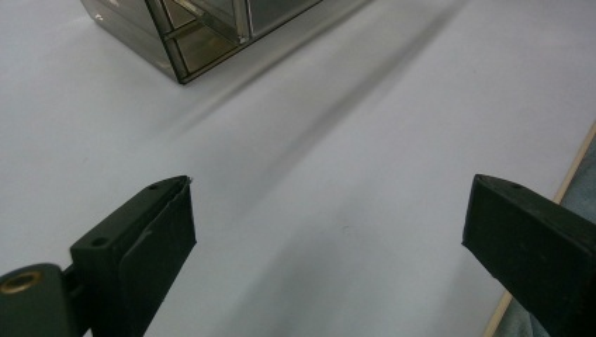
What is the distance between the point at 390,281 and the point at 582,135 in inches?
6.44

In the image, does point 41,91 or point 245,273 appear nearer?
point 245,273

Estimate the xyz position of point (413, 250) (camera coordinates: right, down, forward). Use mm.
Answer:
(58, 41, 154)

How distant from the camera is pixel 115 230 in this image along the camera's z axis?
0.066m

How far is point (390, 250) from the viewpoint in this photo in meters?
0.154

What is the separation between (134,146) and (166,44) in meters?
0.068

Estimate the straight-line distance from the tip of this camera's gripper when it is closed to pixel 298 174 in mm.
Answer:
66

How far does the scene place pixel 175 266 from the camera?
3.31 inches

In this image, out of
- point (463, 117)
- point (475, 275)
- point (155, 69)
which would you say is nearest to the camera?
point (475, 275)

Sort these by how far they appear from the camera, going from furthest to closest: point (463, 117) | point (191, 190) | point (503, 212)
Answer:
point (463, 117) → point (191, 190) → point (503, 212)

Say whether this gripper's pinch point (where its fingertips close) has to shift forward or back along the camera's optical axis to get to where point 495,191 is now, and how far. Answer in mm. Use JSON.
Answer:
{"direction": "back", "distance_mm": 35}

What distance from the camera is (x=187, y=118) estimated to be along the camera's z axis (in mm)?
202

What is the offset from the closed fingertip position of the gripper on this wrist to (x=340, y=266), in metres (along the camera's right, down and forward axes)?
(0.011, 0.040, 0.036)

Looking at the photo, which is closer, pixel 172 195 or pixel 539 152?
pixel 172 195

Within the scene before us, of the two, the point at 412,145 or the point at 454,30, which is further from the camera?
the point at 454,30

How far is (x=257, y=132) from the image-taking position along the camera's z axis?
0.196m

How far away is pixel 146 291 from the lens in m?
0.070

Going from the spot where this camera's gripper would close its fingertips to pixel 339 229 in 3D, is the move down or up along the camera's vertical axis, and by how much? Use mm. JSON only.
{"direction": "down", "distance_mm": 25}

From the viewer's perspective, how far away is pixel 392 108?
8.13 inches

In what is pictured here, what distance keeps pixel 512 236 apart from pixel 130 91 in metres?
0.235

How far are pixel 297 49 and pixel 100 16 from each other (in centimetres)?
15.9

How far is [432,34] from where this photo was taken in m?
0.252

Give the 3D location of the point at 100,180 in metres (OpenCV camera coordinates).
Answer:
(-0.115, 0.007, 0.177)

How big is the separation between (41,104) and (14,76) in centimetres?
4.3

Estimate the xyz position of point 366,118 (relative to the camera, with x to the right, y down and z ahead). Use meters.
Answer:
(0.045, -0.033, 0.201)

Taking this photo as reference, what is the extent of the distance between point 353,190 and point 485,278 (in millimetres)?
77

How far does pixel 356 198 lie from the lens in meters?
0.170
